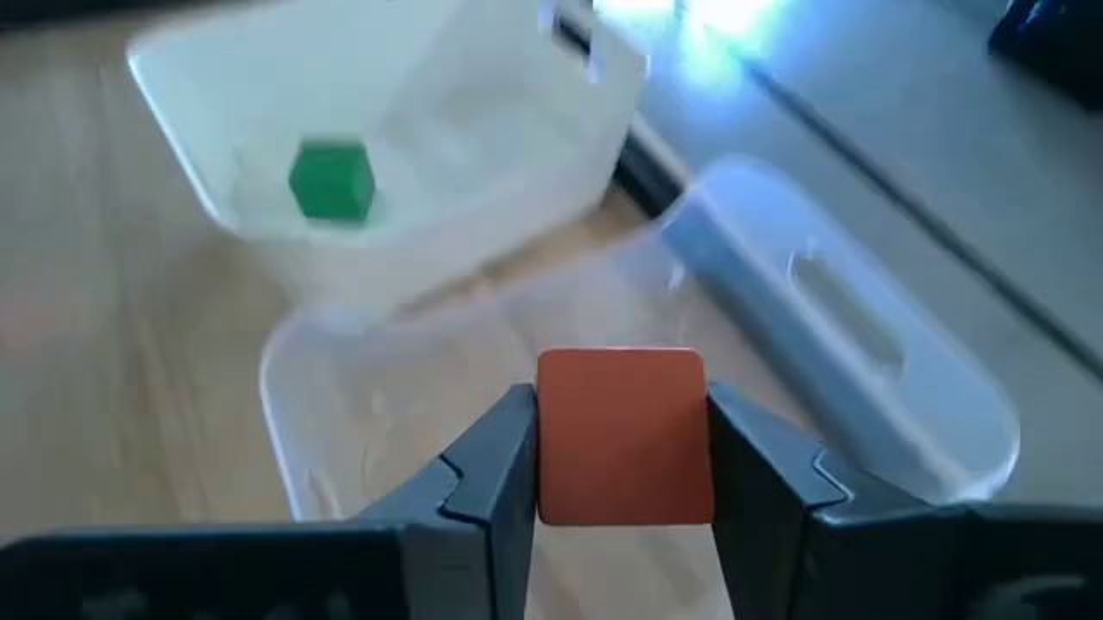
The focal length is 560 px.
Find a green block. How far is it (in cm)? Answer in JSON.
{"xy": [331, 179], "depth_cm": 27.7}
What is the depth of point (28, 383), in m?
0.234
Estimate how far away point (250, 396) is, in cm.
24.0
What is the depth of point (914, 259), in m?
1.561
